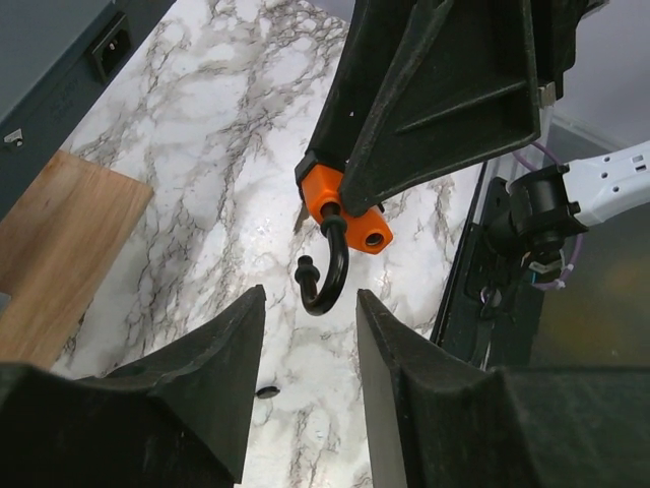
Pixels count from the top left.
Which one's nearer, pixel column 362, row 408 or pixel column 391, row 235?
pixel column 391, row 235
Given pixel column 266, row 113 and pixel column 158, row 341, return the one farther from the camera.
pixel column 266, row 113
How far does the camera sit from pixel column 341, row 211? Use metres. Number only.
0.164
If I drew a straight line from pixel column 341, row 211 to pixel column 158, row 341, how long would it be? Use metres. Number only.
0.349
From where this photo was taken, how far away is pixel column 623, row 256? Use metres. Number only.
0.609
depth from camera for pixel column 375, row 193
Use metres. Number only.
0.159
